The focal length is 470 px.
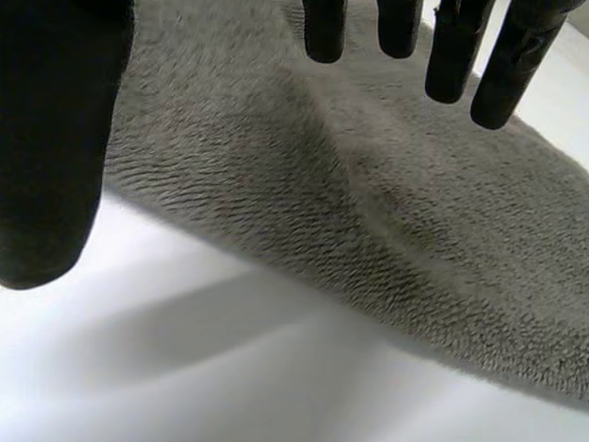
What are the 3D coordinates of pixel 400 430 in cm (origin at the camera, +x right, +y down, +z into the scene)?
(3.7, 7.2, 15.8)

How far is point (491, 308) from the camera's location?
18.2cm

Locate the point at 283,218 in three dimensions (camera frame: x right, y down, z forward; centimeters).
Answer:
(-0.4, -0.1, 18.4)

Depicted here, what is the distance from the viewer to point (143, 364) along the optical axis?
0.148 metres

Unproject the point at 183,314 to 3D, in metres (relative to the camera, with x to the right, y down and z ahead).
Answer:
(-0.038, 0.032, 0.161)

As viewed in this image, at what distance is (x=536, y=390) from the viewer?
0.185 metres

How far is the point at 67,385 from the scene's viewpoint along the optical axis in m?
0.139

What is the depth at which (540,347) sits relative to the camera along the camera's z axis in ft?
0.587

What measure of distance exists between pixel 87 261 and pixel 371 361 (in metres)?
0.107

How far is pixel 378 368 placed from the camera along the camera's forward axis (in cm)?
17.0

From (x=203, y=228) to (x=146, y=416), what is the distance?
66 millimetres

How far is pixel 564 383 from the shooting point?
0.178m

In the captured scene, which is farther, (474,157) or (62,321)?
(474,157)

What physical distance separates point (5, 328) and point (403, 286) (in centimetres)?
13.5

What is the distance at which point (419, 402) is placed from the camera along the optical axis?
166mm

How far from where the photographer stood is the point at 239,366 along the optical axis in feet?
0.512

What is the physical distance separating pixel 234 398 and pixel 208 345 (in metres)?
0.020

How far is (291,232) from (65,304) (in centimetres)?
8.2

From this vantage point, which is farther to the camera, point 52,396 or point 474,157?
point 474,157

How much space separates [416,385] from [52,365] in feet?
0.401
